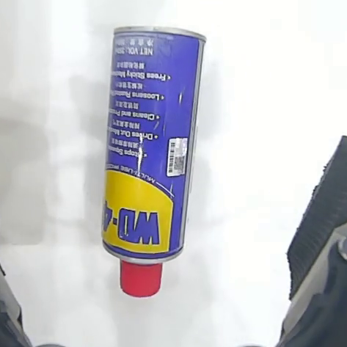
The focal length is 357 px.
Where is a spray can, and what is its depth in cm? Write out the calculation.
Pixel: (148, 149)
Edge pixels: (106, 158), (191, 167)
Span in the image = √((191 - 106)² + (167 - 158)²) = 85 px
Physical span ≈ 6.0 cm
Distance from the camera = focal length × physical span / span in the image = 357 × 6.0 / 85 = 25.2 cm
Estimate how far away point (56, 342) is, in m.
0.332
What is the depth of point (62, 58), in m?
0.292
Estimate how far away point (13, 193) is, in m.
0.308
